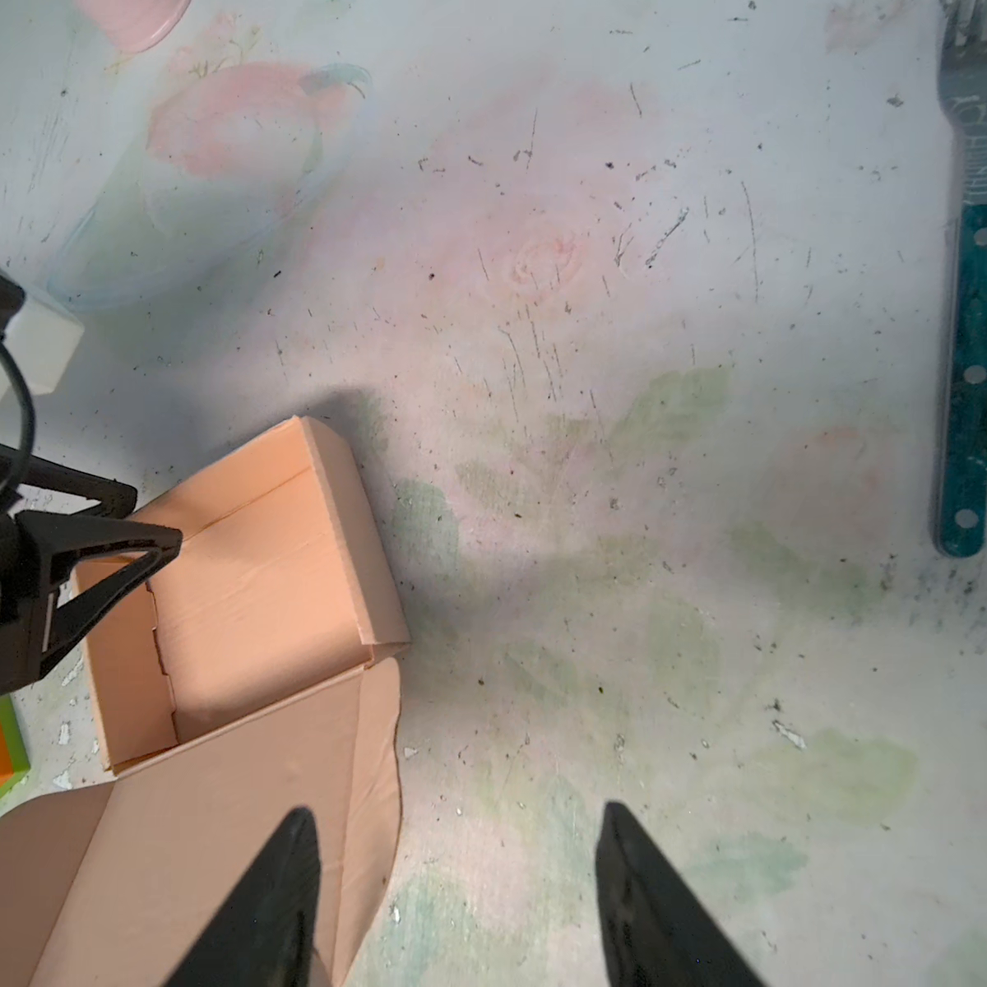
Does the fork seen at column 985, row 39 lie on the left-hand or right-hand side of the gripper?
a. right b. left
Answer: a.
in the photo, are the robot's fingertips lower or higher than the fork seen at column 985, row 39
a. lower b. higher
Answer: a.
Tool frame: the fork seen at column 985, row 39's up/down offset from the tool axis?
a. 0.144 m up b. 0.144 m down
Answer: a.
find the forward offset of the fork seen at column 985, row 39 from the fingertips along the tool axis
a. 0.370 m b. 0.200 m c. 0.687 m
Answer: b.
